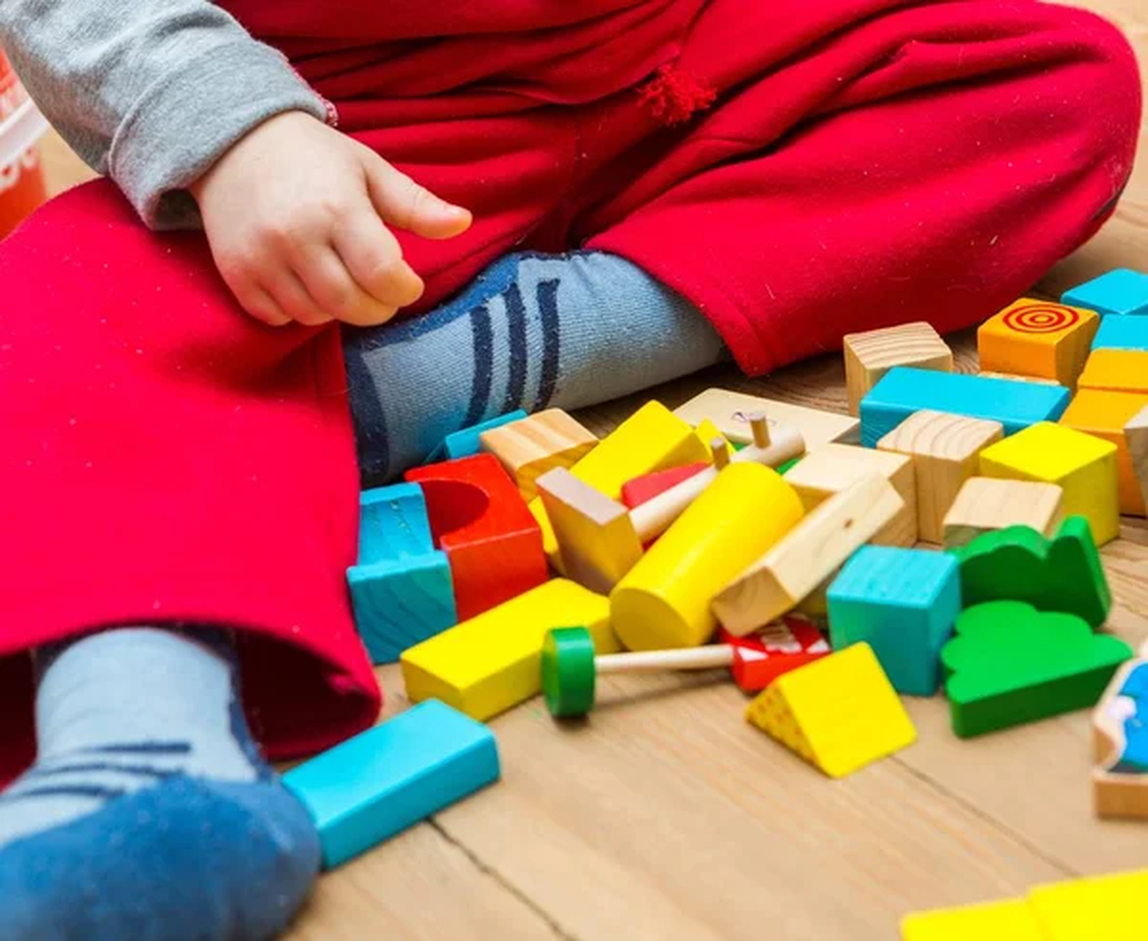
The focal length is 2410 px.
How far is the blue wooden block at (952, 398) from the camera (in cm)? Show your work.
Opposite edges: (859, 410), (1069, 391)
Real size: about 7.4 cm
Size in pixels = sqrt((1069 - 859)^2 + (410 - 391)^2) = 211 px
Distance from the camera = focal length * real size / size in pixels = 2410 * 7.4 / 211 = 84.5 cm
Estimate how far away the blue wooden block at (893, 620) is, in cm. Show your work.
Opposite edges: (902, 547), (902, 694)
Real size: about 4.4 cm
Size in pixels = 694 - 547 = 147 px
Distance from the camera = focal length * real size / size in pixels = 2410 * 4.4 / 147 = 72.1 cm
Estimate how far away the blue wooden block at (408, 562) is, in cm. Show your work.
Opposite edges: (362, 492), (396, 661)
Real size: about 5.5 cm
Size in pixels = sqrt((396 - 362)^2 + (661 - 492)^2) = 172 px
Distance from the camera = focal length * real size / size in pixels = 2410 * 5.5 / 172 = 77.1 cm
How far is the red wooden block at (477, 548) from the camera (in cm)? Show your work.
Opposite edges: (452, 460), (505, 602)
Real size: about 5.0 cm
Size in pixels = sqrt((505 - 452)^2 + (602 - 460)^2) = 152 px
Distance from the camera = focal length * real size / size in pixels = 2410 * 5.0 / 152 = 79.3 cm
